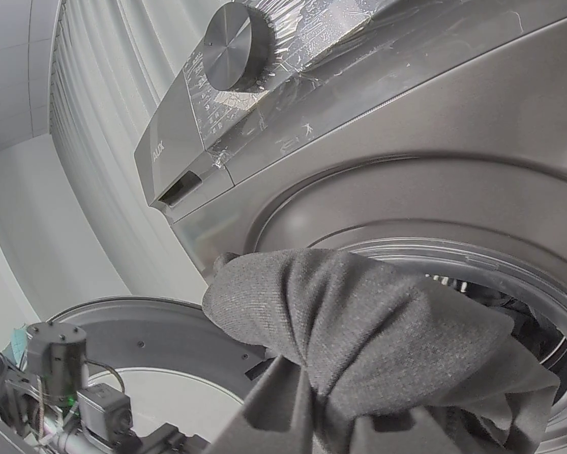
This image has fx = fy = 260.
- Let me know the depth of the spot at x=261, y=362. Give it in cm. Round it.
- It's 34 cm away.
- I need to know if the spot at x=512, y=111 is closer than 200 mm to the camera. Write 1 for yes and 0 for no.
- 1
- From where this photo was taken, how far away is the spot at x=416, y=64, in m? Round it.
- I'd estimate 0.10 m.
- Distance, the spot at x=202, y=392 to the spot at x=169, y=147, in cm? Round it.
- Around 30 cm.
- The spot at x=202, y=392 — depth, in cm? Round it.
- I'd estimate 32 cm.
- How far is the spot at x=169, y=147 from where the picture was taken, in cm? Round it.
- 28 cm from the camera.
